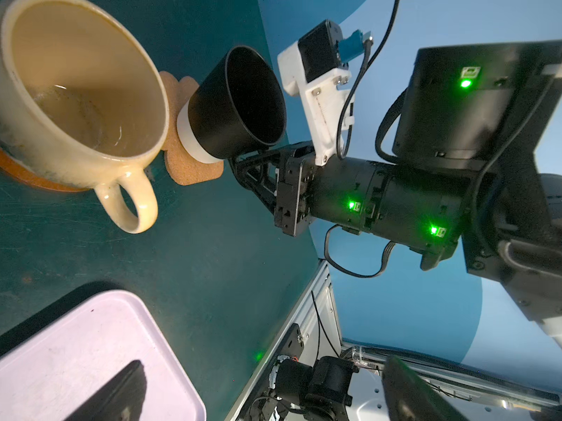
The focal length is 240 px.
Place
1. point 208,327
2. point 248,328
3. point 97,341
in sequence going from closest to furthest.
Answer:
point 97,341, point 208,327, point 248,328

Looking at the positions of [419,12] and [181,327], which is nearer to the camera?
[181,327]

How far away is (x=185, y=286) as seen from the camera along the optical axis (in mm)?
276

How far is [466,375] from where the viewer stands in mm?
570

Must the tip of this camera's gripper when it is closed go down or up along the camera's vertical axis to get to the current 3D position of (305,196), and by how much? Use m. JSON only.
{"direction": "up", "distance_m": 0.069}

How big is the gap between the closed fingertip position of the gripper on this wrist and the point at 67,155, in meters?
0.146

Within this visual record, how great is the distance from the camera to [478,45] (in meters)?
0.135

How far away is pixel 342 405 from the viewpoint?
13.88 inches

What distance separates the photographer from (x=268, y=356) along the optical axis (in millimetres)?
406

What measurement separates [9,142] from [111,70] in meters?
0.082

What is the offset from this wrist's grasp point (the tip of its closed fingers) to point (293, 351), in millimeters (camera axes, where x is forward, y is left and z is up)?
(377, -32, -212)

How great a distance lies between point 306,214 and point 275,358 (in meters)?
0.317

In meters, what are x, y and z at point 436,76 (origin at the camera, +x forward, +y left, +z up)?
(0.144, -0.085, 0.068)

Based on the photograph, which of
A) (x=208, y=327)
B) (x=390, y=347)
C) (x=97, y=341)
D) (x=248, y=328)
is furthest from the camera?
(x=390, y=347)

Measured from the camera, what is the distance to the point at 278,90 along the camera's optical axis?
0.274 m

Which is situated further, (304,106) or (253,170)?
(253,170)

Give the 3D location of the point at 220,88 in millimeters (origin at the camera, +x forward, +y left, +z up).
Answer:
(227, 58, 105)

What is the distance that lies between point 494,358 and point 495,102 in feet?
2.176

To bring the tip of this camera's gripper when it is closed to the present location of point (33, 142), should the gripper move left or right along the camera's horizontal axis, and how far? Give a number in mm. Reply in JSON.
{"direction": "left", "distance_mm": 122}

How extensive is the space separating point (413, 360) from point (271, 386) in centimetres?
44.6

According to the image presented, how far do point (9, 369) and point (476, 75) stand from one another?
341mm

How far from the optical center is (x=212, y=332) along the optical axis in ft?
1.001

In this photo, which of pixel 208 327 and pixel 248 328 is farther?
pixel 248 328

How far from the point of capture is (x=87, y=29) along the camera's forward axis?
0.146 m

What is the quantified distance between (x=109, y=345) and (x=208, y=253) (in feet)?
0.461

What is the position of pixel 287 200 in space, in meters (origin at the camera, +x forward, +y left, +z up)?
(0.208, -0.004, 0.007)

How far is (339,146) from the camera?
213 mm
